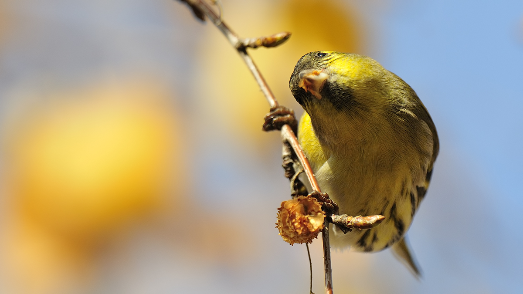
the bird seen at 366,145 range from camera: 0.21m
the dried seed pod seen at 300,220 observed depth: 0.17m
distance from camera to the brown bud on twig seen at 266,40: 0.21m
